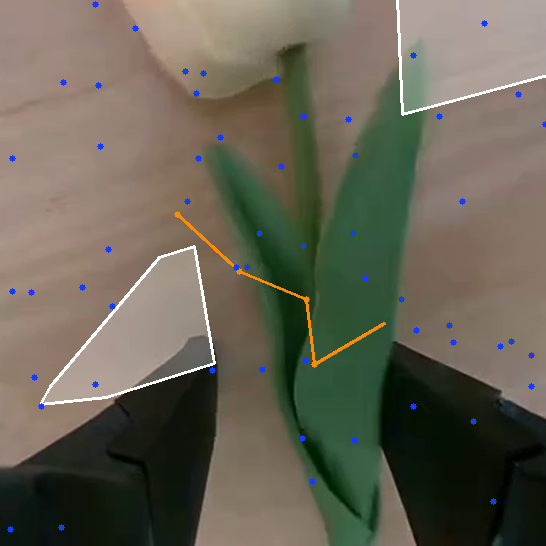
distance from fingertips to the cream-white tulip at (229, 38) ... 2.6 inches
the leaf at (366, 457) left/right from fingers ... 0.7 inches to the right
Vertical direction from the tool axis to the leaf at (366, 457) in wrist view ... Down
